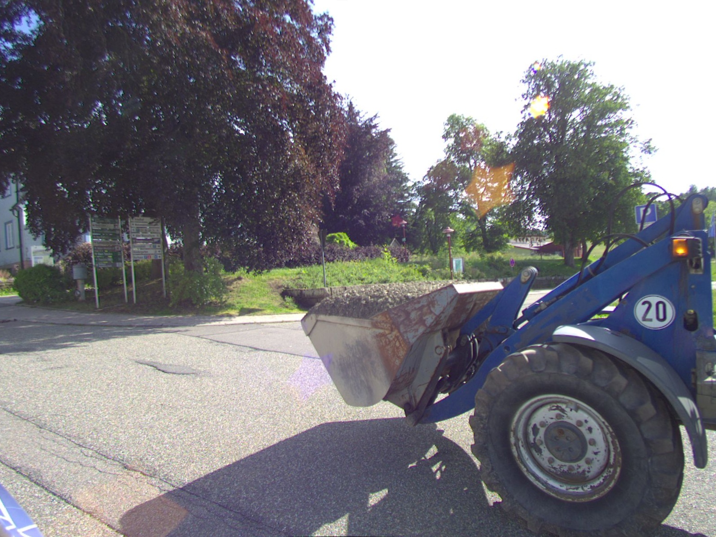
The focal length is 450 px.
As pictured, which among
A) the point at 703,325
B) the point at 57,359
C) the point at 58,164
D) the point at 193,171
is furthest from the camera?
the point at 193,171

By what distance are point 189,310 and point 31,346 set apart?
5415 millimetres

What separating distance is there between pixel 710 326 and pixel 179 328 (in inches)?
427

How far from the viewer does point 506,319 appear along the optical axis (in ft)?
11.3

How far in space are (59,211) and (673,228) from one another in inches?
641

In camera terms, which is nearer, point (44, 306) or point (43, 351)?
point (43, 351)

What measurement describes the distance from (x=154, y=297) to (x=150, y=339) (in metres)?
6.15

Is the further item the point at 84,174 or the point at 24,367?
the point at 84,174

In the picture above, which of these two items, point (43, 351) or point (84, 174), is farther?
point (84, 174)

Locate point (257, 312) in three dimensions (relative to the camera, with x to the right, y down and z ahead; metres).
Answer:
(-3.14, 1.33, 13.71)

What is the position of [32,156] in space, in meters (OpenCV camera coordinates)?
(-10.52, -3.51, 14.10)

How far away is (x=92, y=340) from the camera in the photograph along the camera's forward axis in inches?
349

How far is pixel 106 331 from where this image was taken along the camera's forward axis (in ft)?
33.6

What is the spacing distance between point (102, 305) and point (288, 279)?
670 centimetres

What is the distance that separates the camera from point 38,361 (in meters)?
6.98

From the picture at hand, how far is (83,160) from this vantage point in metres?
11.2

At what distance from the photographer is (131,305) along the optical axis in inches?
541

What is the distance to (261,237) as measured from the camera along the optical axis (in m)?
13.4

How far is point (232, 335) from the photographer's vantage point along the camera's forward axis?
950 cm

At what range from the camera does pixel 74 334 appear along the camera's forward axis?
9.67m

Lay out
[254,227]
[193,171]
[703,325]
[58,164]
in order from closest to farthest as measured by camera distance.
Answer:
[703,325] → [58,164] → [193,171] → [254,227]

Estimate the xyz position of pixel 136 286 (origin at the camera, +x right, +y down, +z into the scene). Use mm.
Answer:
(-8204, 634, 16290)

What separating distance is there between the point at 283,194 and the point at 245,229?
82.3 inches
